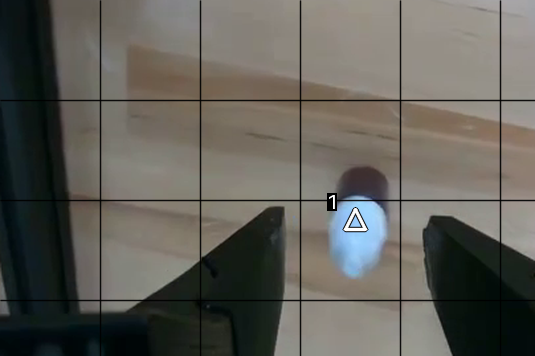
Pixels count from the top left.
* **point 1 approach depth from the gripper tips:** 3.1 centimeters
